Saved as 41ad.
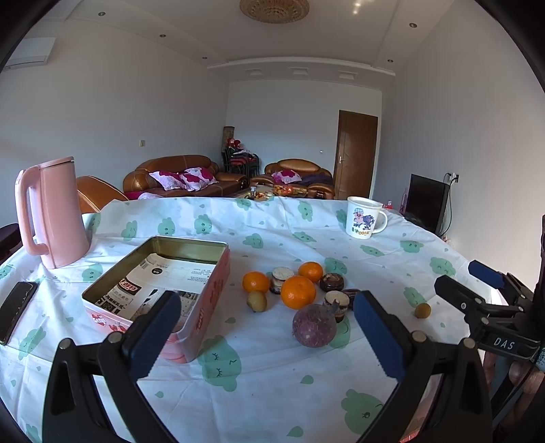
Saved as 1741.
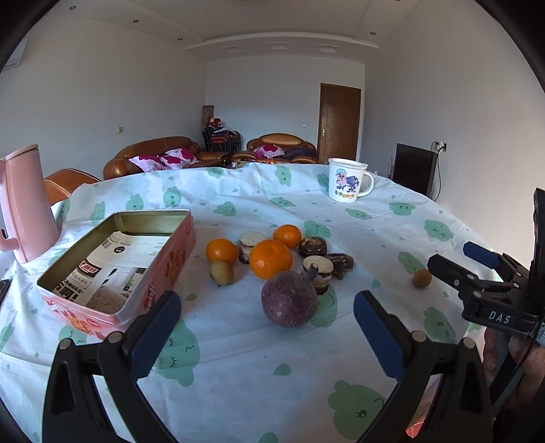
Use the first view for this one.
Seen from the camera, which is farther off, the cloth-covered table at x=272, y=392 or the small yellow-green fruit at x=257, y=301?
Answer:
the small yellow-green fruit
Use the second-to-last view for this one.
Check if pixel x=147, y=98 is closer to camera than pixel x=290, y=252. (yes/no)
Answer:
no
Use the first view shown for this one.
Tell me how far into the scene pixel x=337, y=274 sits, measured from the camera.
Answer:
0.31 m
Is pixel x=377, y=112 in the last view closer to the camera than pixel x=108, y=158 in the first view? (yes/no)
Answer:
no
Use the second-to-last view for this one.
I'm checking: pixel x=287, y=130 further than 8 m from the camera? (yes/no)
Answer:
no
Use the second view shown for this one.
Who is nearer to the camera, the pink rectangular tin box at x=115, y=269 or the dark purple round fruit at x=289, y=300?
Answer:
the dark purple round fruit
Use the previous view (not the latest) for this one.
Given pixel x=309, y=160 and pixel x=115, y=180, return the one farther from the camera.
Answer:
pixel x=309, y=160
